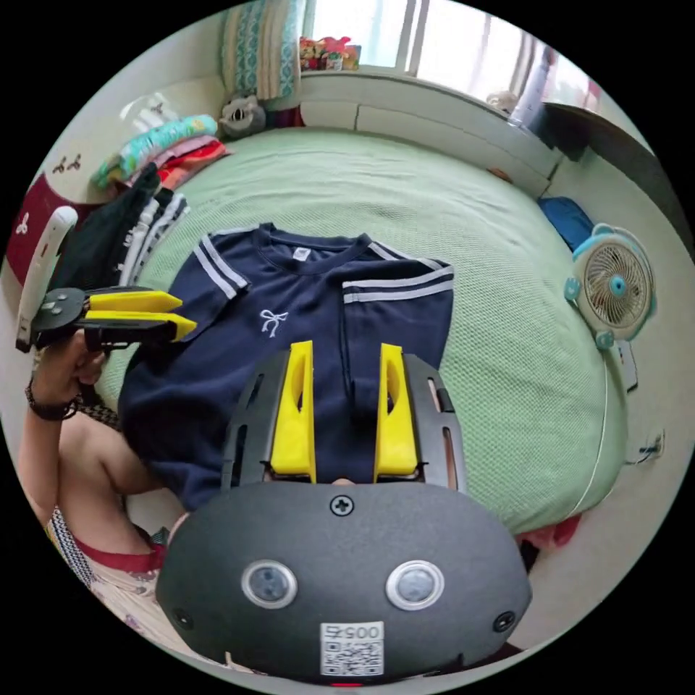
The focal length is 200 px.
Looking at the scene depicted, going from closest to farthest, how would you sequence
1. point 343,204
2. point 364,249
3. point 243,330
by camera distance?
1. point 243,330
2. point 364,249
3. point 343,204

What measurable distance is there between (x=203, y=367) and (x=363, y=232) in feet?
1.18

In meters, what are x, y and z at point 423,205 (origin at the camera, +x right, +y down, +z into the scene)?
(0.188, -0.378, 0.418)

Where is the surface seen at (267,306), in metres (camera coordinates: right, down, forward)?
(-0.120, -0.068, 0.274)

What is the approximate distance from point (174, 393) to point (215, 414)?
0.254 feet

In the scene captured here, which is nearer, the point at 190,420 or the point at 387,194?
the point at 190,420

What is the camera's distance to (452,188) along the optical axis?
53.0 cm

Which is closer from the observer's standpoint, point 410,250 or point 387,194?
point 410,250

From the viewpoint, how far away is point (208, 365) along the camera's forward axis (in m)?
0.24

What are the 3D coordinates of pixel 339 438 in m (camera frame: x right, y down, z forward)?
(-0.012, 0.091, 0.207)

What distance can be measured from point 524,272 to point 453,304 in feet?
0.95

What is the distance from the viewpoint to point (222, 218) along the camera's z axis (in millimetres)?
353

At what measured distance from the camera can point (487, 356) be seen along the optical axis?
0.27 meters

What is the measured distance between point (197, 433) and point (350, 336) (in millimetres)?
236

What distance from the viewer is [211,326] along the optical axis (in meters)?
0.26

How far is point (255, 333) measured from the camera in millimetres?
259

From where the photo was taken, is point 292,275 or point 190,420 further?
point 292,275

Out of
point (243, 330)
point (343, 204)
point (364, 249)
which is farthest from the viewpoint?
point (343, 204)

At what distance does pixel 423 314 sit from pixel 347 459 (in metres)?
0.21

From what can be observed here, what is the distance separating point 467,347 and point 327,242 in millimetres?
292

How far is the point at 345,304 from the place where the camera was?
0.913 feet

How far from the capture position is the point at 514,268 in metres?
0.36

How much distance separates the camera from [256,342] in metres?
0.26
